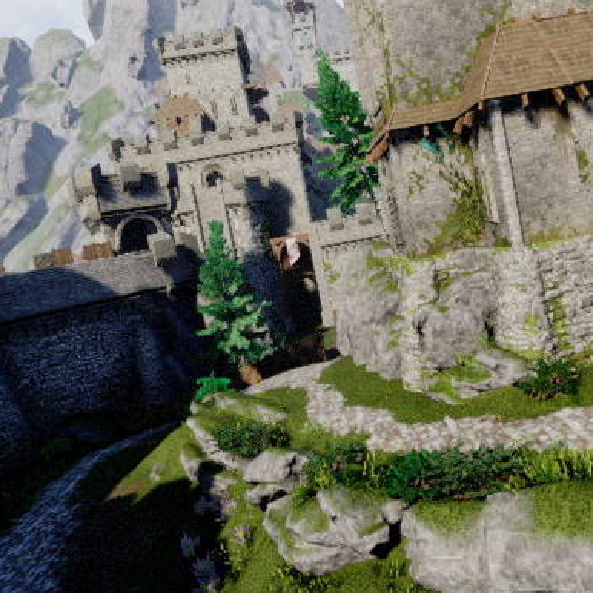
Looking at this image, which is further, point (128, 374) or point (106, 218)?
point (106, 218)

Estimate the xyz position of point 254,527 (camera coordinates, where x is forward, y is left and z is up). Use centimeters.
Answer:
(1713, 126, -737)

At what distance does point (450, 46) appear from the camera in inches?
769

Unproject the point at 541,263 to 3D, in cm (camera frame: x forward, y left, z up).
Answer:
(1719, -902, 122)

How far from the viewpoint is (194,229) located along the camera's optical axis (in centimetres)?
5260

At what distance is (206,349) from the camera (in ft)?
109

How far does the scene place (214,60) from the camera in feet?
214

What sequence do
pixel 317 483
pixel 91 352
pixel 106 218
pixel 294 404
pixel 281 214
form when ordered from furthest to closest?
1. pixel 281 214
2. pixel 106 218
3. pixel 91 352
4. pixel 294 404
5. pixel 317 483

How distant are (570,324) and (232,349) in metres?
21.1

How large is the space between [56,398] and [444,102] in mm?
28136

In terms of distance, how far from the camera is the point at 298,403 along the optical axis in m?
22.5

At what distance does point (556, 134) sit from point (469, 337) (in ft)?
27.5

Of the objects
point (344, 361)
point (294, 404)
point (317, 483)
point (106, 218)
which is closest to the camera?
point (317, 483)

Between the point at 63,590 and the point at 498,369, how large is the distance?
15.7 metres

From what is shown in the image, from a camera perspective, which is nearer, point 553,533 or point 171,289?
point 553,533

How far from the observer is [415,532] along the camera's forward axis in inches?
486

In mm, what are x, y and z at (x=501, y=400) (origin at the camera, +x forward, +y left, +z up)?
(16117, -6825, -3388)

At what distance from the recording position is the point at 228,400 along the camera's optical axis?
2367 cm

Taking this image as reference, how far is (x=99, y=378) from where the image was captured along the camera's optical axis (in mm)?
33449

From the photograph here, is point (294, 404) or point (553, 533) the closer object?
point (553, 533)

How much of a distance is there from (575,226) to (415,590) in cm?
1337

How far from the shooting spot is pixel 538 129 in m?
17.1

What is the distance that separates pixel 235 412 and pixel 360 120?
19617 millimetres
